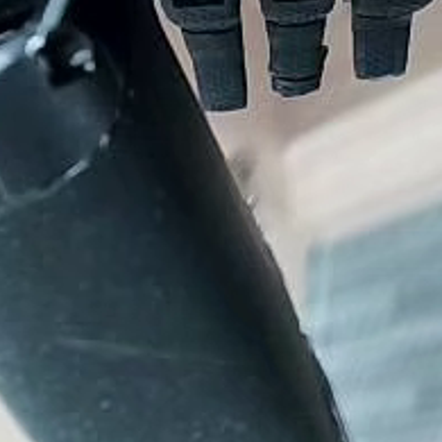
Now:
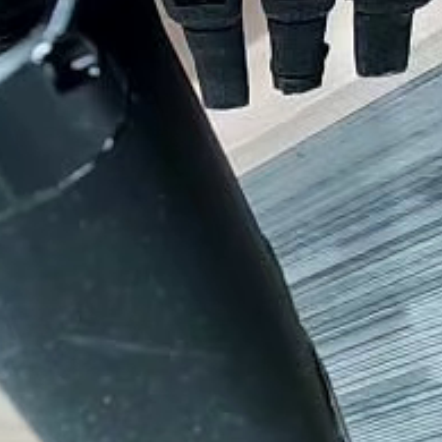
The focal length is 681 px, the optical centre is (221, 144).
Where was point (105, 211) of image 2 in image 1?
on the gripper
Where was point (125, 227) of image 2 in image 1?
on the gripper
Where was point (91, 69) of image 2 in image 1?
on the gripper
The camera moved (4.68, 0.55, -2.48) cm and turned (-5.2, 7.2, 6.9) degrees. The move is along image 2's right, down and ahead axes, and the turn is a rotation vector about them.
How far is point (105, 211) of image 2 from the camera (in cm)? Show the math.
Same point in image 1: it moves with the camera, so can't triangulate
Depth ≈ 6.5 cm
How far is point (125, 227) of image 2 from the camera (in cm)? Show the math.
Same point in image 1: it moves with the camera, so can't triangulate
Depth ≈ 6.6 cm
